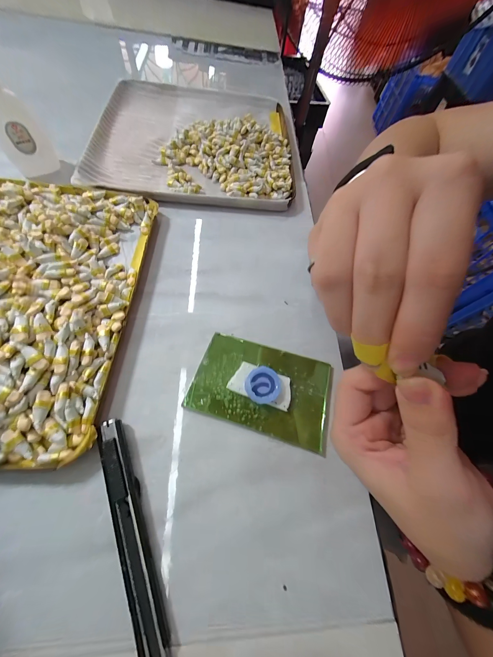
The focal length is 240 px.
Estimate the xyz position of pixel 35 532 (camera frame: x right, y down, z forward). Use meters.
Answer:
(-0.123, 0.119, 0.139)

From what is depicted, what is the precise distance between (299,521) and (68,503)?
0.145m

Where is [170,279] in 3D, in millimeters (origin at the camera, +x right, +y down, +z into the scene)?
(-71, -46, 224)

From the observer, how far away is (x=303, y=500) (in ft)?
0.523

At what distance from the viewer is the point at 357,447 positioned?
0.136 m

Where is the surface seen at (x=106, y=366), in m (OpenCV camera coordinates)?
(-0.100, 0.027, 0.172)

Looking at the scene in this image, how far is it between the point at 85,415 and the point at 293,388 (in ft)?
0.479

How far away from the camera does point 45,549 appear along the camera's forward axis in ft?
0.447

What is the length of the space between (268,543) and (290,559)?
0.015m

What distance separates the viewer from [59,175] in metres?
0.277

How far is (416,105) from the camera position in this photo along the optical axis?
1541 mm

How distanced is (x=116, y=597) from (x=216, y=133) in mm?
424

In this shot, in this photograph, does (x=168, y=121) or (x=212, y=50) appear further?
(x=212, y=50)

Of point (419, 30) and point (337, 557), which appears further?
point (419, 30)

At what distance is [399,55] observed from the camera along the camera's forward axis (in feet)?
1.662

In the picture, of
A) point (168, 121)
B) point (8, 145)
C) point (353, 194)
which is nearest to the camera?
point (353, 194)

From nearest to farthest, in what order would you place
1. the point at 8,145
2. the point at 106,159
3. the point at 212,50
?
1. the point at 8,145
2. the point at 106,159
3. the point at 212,50

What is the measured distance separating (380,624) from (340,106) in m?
2.134

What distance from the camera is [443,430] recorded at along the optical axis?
0.102m

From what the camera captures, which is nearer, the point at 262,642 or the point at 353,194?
the point at 353,194

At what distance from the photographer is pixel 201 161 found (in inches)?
11.45

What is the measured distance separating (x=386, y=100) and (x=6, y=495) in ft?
8.395

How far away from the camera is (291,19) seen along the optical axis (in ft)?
1.936
